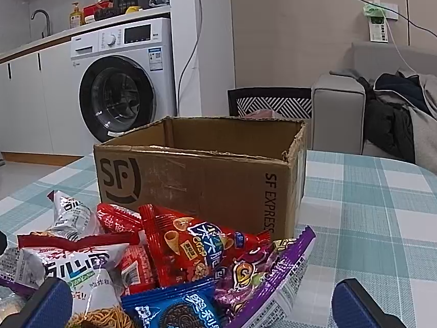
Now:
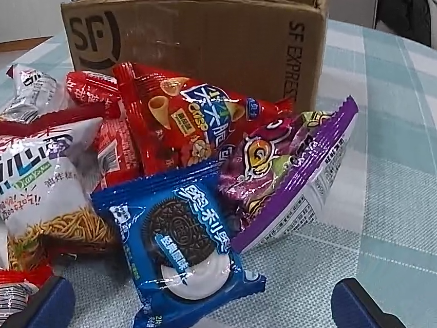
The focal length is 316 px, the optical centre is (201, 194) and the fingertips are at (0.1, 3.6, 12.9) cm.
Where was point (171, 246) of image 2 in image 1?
out of view
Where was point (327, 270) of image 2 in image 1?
out of view
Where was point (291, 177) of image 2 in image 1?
[264, 287]
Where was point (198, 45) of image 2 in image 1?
[200, 191]
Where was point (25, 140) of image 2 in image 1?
[74, 253]
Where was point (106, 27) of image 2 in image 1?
[130, 170]
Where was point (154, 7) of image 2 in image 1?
[167, 160]
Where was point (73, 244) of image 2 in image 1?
out of view
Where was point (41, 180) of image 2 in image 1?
[87, 283]
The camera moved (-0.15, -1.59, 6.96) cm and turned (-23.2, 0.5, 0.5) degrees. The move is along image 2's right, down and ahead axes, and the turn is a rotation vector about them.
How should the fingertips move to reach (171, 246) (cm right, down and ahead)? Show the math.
Same point in image 1: out of view, so can't triangulate
Depth ≈ 13.4 cm
Right of the camera = (x − centre x) × depth ÷ focal length = (171 − 201) × 13.4 ÷ 316 = -1.3 cm
Down from the camera = (y − centre y) × depth ÷ focal length = (246 − 194) × 13.4 ÷ 316 = 2.2 cm
Offset = (right, down, depth) − fingertips = (-1.3, 2.2, 13.4) − (0.1, 3.6, 12.9) = (-1.4, -1.4, 0.5) cm
Between the fingers? maybe
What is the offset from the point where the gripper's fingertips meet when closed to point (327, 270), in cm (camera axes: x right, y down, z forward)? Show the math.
Same point in image 1: out of view, so can't triangulate
Depth ≈ 17.1 cm
Right of the camera ≈ 7.4 cm
Down from the camera ≈ 4.4 cm
Offset = (right, down, depth) − fingertips = (7.4, 4.4, 17.1) − (0.1, 3.6, 12.9) = (7.3, 0.8, 4.2) cm
Between the fingers? no
